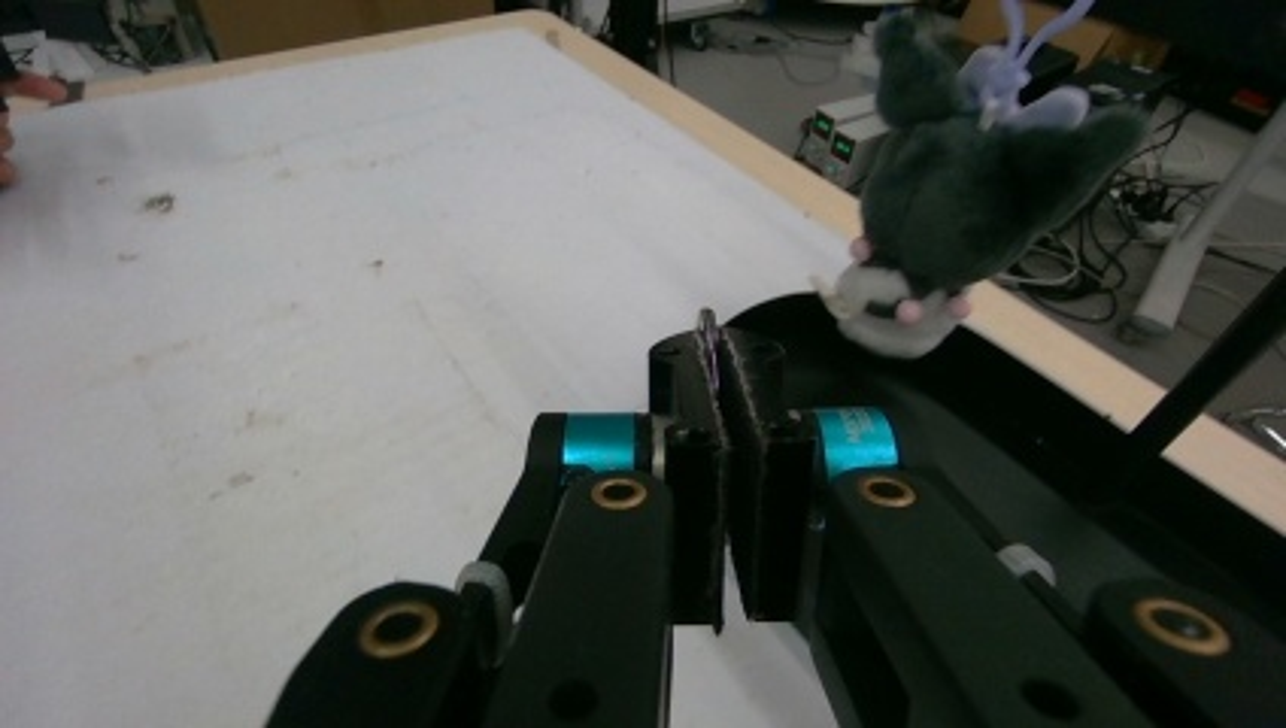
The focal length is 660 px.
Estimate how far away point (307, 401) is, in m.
0.294
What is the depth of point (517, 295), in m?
0.352
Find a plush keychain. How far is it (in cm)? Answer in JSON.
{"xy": [993, 165], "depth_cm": 22.2}
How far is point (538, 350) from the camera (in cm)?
32.5
